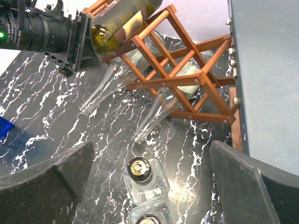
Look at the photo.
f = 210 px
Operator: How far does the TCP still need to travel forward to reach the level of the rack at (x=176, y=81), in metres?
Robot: It's 0.238 m.
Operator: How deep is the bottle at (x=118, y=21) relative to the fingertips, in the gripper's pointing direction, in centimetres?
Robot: Roughly 34.2 cm.
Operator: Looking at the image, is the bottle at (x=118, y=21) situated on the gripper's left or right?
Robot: Pretty sure it's left.
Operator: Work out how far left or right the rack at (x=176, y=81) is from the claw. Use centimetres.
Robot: Maybe 4.8 cm right.
